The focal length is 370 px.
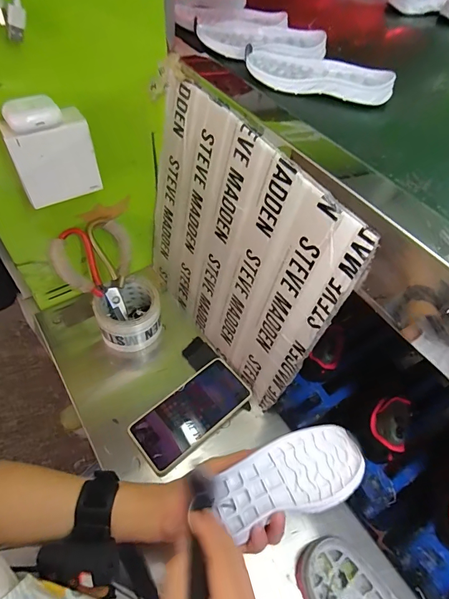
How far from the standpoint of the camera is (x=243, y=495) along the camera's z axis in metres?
0.36

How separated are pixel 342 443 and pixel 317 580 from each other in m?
0.18

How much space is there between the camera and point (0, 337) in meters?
1.40

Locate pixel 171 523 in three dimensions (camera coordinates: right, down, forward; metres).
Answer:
(-0.053, 0.223, 0.369)

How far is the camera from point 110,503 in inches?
14.62

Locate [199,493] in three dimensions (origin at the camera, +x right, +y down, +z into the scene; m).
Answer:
(-0.023, 0.183, 0.351)

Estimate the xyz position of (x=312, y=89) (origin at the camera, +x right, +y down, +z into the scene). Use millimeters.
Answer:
(101, -240, 425)

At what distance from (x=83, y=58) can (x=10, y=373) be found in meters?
1.23

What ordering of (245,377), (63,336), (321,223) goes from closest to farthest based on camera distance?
(321,223)
(245,377)
(63,336)

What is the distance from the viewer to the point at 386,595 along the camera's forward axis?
0.40 metres

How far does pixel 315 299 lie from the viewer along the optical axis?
37.5 cm

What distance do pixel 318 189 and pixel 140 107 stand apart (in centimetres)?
26.0

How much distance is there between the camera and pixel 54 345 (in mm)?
685

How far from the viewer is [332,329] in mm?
588

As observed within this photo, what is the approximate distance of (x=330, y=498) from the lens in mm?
334

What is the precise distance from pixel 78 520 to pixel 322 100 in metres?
0.52

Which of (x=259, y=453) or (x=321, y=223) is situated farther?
(x=259, y=453)

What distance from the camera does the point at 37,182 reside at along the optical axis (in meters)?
0.42

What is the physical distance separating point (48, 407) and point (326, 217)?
1.21 meters

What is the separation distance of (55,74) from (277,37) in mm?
296

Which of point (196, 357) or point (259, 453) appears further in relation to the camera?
point (196, 357)

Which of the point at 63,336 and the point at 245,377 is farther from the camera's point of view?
the point at 63,336

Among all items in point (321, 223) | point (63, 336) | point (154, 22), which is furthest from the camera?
point (63, 336)
